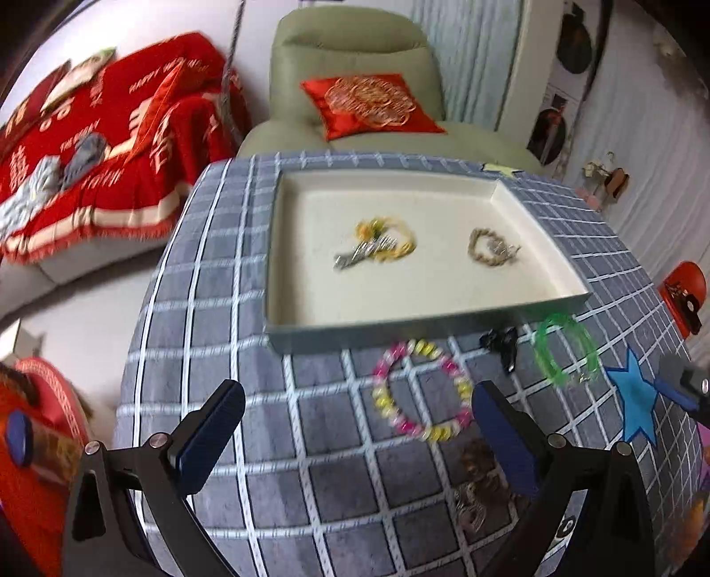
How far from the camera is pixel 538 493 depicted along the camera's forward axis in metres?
0.04

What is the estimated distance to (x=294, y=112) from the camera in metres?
0.86

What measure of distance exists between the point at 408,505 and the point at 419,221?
0.851 ft

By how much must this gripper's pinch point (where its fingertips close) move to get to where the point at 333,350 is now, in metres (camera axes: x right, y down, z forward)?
(-0.016, -0.003, 0.049)

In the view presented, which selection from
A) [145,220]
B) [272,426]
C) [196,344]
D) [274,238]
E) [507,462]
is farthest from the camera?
[145,220]

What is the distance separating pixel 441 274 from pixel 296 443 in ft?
0.58

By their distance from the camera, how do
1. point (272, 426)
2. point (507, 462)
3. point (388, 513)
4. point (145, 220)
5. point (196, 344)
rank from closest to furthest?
1. point (507, 462)
2. point (388, 513)
3. point (272, 426)
4. point (196, 344)
5. point (145, 220)

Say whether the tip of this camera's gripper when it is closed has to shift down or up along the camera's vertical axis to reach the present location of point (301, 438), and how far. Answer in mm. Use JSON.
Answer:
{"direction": "down", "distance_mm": 45}

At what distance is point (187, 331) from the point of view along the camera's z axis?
0.593 feet

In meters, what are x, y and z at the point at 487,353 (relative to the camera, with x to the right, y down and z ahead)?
(0.098, 0.038, 0.190)

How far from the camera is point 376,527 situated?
0.12m

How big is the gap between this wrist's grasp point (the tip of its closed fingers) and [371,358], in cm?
5.3

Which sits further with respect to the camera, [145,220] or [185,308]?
[145,220]

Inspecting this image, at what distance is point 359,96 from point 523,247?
80.4 cm

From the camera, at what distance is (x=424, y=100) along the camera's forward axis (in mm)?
972

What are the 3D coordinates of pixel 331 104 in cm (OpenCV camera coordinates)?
(-8.9, -66.5, 73.9)

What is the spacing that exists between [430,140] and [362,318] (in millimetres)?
766

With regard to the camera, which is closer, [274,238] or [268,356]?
[268,356]

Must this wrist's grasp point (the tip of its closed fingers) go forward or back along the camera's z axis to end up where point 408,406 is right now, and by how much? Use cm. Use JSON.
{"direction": "forward", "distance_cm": 3.3}

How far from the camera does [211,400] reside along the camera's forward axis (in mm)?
88

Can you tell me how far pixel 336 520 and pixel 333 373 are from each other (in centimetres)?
9.4

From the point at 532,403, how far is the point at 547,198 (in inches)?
16.68

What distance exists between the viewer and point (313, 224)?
26.2 centimetres

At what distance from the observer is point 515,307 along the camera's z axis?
175 mm

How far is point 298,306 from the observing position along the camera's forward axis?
0.658 feet

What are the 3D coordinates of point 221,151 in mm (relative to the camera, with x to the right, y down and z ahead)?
(-394, -439, 631)

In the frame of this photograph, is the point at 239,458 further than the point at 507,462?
Yes
